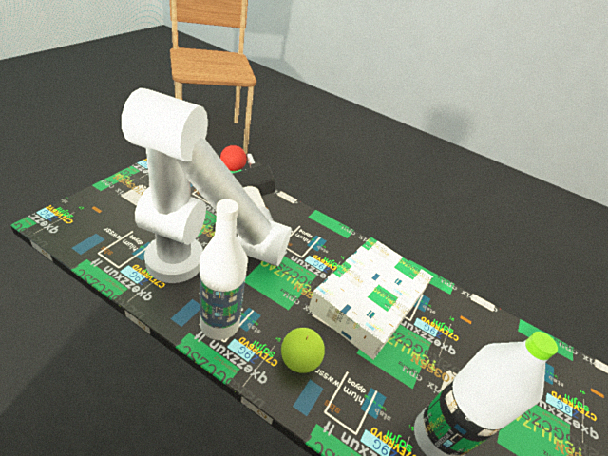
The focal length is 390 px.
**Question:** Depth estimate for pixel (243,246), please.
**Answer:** 82.9cm

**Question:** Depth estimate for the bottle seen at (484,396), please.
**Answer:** 50.9cm

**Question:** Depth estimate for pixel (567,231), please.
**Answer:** 242.9cm

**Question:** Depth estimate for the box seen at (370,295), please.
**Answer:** 79.2cm

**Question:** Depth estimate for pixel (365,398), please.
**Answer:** 69.9cm

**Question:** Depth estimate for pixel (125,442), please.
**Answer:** 116.2cm

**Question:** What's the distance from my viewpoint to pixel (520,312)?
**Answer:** 184.8cm

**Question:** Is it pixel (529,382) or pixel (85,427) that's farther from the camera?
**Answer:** Pixel (85,427)

